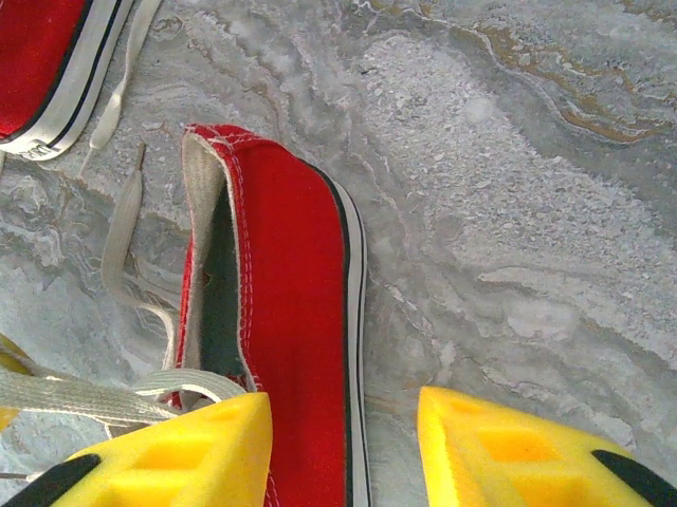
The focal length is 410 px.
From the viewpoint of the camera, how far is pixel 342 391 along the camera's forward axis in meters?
0.146

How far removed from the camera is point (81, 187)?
24.8 cm

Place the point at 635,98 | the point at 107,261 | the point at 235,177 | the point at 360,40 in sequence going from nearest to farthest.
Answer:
the point at 235,177, the point at 635,98, the point at 360,40, the point at 107,261

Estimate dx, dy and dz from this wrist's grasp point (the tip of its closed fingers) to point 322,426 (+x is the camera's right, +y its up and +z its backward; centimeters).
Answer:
(-0.7, -2.4, -4.9)

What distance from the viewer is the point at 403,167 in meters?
0.186

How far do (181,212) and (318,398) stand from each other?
131 mm

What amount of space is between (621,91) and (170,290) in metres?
0.222

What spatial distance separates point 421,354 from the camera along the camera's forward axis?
168 mm

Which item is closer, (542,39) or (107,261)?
(542,39)

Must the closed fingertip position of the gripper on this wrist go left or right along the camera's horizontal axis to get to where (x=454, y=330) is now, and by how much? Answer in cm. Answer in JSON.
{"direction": "right", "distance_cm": 4.5}

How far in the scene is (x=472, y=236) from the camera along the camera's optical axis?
0.170 metres

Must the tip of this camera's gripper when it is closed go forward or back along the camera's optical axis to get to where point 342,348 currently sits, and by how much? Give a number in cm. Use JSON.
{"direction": "forward", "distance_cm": 5.6}

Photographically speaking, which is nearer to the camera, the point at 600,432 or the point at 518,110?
the point at 600,432

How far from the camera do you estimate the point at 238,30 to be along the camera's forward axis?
0.233 m

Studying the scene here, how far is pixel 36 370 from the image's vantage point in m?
0.094

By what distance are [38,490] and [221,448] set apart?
0.025 meters

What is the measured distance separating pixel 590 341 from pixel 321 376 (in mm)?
99

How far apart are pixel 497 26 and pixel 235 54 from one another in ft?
0.453

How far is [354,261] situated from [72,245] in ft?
0.594

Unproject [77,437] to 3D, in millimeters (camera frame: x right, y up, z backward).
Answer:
(-137, -96, -213)

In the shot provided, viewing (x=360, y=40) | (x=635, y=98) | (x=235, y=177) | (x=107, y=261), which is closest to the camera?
(x=235, y=177)

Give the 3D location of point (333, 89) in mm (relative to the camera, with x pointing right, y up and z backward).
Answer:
(-3, 82, -206)

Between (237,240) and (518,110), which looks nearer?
(237,240)

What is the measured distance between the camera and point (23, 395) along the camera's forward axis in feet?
0.294

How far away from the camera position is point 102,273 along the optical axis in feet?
0.754

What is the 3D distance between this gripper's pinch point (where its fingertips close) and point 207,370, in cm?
6.3

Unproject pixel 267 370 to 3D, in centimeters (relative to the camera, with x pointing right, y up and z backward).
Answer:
(-2.5, -4.0, -14.3)
